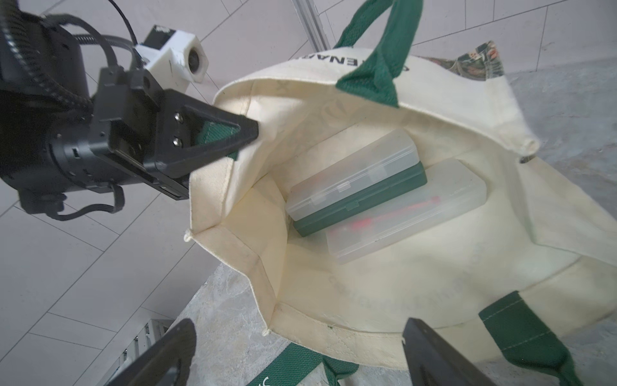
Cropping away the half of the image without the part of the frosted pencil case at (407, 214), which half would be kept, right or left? right
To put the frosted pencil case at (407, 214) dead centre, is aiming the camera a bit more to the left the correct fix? no
